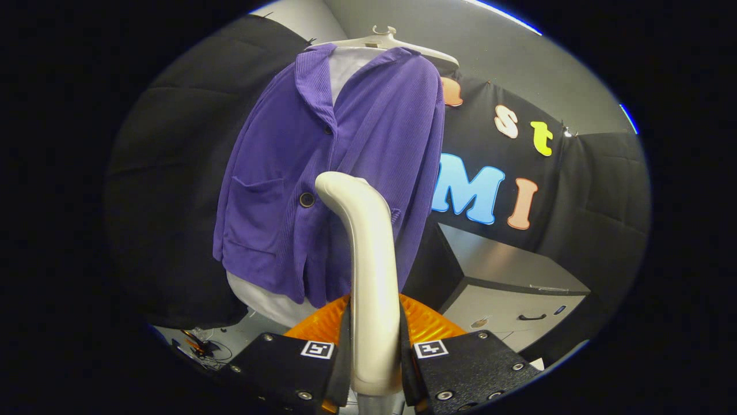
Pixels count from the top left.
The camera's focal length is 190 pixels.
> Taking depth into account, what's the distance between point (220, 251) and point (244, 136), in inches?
10.8
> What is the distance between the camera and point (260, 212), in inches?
11.1
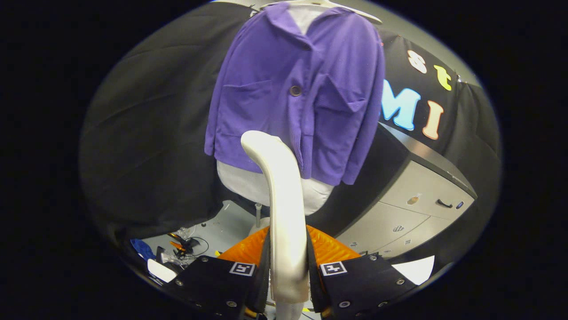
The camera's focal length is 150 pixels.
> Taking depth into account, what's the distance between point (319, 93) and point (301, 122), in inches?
2.8
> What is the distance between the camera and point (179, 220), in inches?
30.7
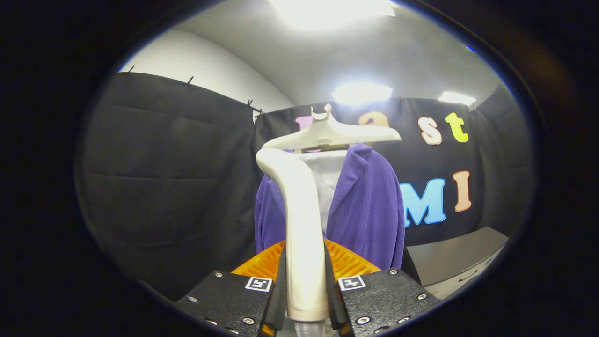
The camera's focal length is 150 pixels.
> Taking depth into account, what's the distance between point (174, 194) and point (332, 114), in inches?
42.5
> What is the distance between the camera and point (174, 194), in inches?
20.2
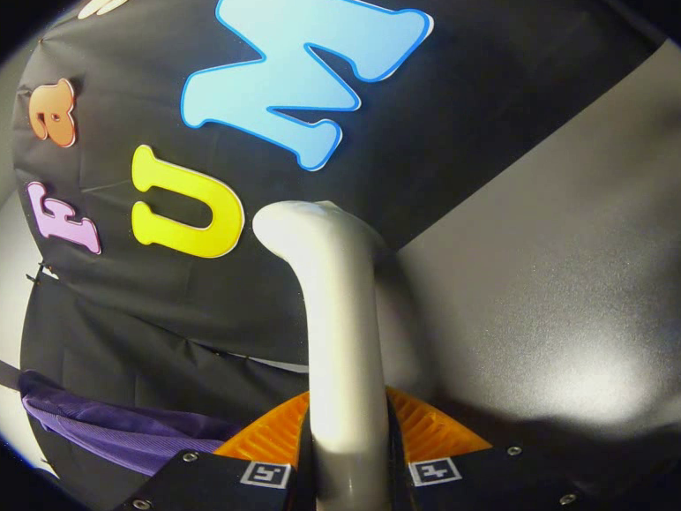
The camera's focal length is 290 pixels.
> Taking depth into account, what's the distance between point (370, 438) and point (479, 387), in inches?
2.6
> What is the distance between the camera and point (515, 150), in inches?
15.4
